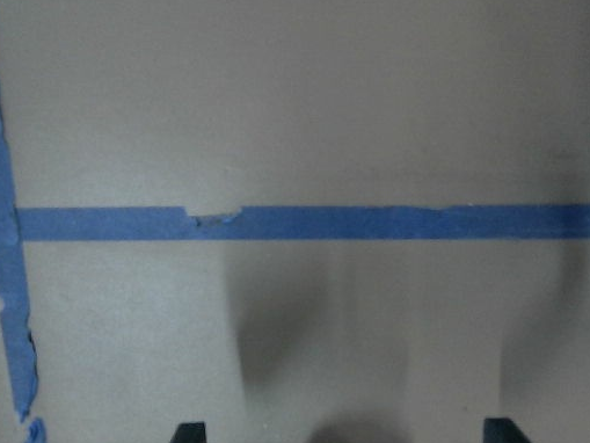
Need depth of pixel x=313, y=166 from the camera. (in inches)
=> 6.0 in
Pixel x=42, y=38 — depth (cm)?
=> 14.8 cm
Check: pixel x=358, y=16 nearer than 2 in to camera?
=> no
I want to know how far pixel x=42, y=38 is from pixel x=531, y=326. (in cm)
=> 16.1 cm
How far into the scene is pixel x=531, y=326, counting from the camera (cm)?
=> 15.9 cm
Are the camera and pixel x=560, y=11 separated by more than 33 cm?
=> no
